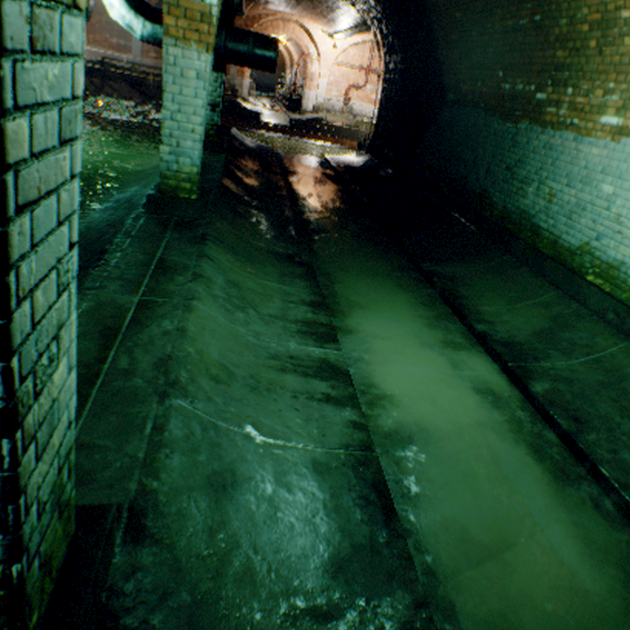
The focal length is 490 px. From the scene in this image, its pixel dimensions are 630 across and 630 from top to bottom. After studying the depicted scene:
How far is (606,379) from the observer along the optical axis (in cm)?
442

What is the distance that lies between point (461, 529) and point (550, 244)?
468cm

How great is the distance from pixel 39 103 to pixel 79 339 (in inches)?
99.5

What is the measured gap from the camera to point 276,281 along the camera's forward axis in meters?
5.43

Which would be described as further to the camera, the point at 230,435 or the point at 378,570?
the point at 230,435

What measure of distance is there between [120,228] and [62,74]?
4488 millimetres

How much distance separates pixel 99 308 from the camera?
3.63 metres

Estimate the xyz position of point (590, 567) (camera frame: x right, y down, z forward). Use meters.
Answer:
(1.60, 1.45, 2.81)

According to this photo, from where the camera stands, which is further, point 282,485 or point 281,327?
point 281,327

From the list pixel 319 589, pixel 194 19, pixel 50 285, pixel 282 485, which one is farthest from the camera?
pixel 194 19

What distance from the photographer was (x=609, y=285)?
17.3 feet

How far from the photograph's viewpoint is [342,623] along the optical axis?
7.20 feet

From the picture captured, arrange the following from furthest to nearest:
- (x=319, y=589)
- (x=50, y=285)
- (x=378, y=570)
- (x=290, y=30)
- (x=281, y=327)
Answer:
(x=290, y=30), (x=281, y=327), (x=378, y=570), (x=319, y=589), (x=50, y=285)

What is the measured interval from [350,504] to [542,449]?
182 centimetres

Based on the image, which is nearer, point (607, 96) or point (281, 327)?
point (281, 327)

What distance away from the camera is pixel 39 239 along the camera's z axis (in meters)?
1.08

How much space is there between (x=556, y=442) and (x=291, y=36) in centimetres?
2841

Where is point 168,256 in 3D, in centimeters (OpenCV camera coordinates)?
(-134, -56, 472)

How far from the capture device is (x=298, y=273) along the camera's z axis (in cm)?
583

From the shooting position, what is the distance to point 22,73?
867mm

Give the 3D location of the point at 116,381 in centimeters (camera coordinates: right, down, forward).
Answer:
(-110, 36, 292)

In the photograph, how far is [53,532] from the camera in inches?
59.8

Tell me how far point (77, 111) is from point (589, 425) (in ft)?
13.5
